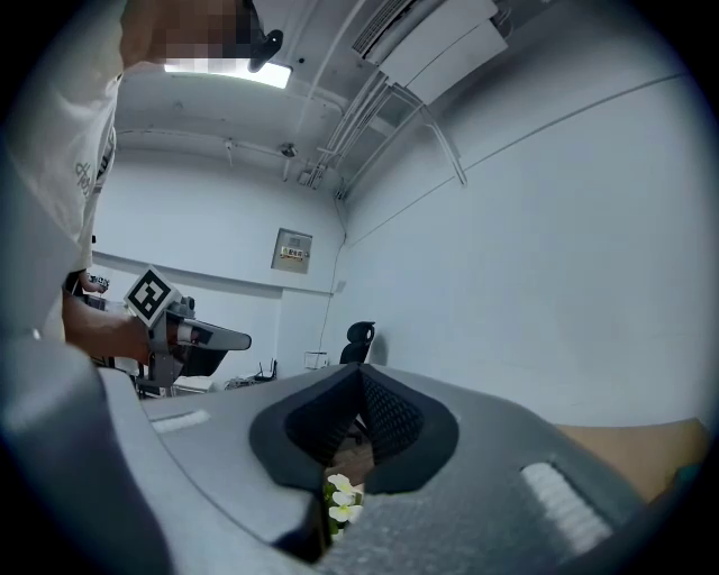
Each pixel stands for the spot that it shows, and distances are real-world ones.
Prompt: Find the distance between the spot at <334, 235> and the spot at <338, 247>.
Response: 0.2m

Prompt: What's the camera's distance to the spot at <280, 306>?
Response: 1.9m

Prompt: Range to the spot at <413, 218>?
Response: 1.2m

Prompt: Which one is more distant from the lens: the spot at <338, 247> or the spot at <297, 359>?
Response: the spot at <338, 247>

